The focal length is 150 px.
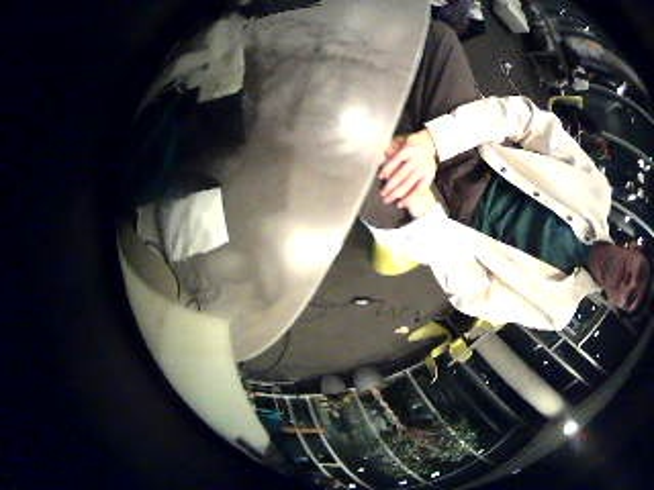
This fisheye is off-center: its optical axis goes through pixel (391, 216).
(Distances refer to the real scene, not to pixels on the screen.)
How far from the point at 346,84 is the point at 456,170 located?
14.12 inches

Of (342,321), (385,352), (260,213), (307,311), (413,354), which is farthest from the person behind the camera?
(413,354)

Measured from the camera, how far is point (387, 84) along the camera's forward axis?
0.08m

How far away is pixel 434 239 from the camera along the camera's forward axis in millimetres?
301

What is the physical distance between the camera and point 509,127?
0.26m

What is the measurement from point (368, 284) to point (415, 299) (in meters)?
0.69

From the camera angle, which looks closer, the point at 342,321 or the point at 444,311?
the point at 342,321

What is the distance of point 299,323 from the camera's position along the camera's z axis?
1027 millimetres

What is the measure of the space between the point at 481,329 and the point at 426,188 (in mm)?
3078

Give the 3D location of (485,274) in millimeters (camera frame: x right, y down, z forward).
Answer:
(219, 139, 313)

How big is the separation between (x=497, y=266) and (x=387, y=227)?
0.888 feet

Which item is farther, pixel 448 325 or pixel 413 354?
pixel 413 354

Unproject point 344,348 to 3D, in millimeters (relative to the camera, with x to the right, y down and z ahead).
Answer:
(-573, 1578, 1413)

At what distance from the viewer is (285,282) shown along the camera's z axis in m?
0.10

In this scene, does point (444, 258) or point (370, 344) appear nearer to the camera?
point (444, 258)

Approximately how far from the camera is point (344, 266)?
101.2 cm

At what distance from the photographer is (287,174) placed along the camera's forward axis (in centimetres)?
7.6

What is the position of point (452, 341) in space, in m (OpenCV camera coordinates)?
(1.094, 2.294, 2.163)

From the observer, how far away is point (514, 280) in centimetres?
27.1

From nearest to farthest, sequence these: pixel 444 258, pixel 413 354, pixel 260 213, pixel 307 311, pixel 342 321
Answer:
pixel 260 213 → pixel 444 258 → pixel 307 311 → pixel 342 321 → pixel 413 354

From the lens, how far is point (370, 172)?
0.320 feet

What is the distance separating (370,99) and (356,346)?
2219 mm

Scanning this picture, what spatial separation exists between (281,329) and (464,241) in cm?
33.1
